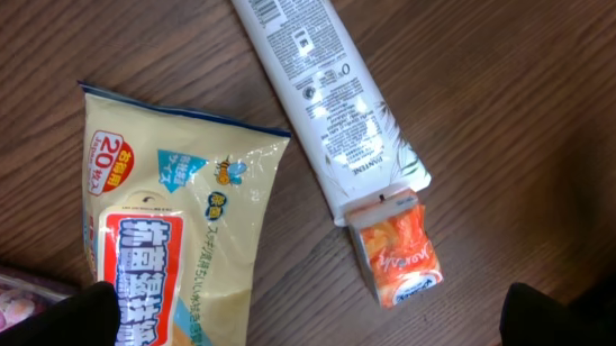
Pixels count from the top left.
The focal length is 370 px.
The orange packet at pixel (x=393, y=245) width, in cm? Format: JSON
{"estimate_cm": 4.9}
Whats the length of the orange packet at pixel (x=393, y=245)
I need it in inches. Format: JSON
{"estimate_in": 2.8}
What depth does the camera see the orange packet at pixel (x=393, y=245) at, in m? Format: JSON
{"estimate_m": 0.245}
